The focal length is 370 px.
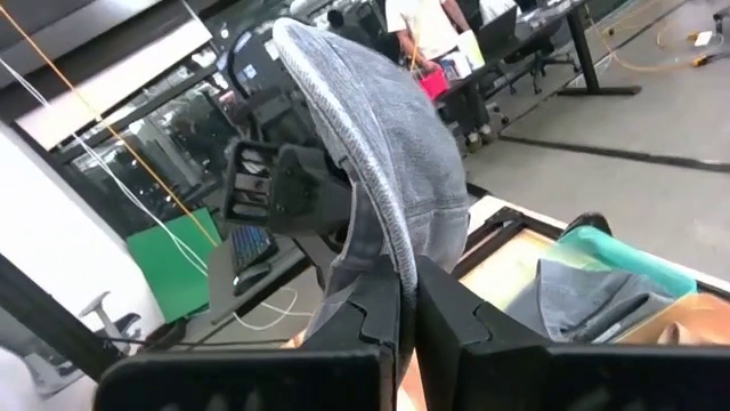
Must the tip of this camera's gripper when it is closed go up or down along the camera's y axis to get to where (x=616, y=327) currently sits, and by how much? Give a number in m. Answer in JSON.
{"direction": "down", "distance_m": 0.121}

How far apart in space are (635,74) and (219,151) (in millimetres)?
3716

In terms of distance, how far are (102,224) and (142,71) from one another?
1453 millimetres

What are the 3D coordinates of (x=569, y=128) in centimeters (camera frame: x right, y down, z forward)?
(150.7, -58.7, 279.5)

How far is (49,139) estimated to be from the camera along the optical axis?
319.5 centimetres

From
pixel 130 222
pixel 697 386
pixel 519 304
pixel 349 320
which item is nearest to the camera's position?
pixel 697 386

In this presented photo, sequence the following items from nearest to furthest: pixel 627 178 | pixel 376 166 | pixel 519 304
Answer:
1. pixel 376 166
2. pixel 519 304
3. pixel 627 178

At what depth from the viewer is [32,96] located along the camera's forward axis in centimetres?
306.4

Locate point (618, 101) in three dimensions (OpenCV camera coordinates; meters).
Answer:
(1.850, -0.783, 2.740)

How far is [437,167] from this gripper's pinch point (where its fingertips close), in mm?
36

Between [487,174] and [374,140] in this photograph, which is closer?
[374,140]

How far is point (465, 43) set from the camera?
2270 mm

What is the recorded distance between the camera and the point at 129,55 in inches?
125.82

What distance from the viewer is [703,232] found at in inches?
59.77

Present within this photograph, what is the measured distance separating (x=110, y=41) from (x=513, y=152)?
3.510 m

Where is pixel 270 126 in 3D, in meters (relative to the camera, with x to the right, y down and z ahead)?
(-0.092, -0.073, 0.337)

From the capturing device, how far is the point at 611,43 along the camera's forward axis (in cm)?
360.9

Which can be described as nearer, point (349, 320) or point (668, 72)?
point (349, 320)

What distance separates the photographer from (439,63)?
7.803 feet

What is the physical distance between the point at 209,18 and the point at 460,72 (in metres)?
2.402

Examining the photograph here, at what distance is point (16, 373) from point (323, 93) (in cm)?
344.0

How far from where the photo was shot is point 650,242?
5.277ft

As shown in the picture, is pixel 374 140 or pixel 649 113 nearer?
pixel 374 140

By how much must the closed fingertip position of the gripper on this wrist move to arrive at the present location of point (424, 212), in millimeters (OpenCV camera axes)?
(7, -16, 11)

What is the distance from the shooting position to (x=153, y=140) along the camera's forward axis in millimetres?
3458

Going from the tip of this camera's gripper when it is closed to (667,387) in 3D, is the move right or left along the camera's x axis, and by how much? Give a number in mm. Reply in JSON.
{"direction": "right", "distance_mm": 18}

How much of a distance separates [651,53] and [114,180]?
15.992 ft
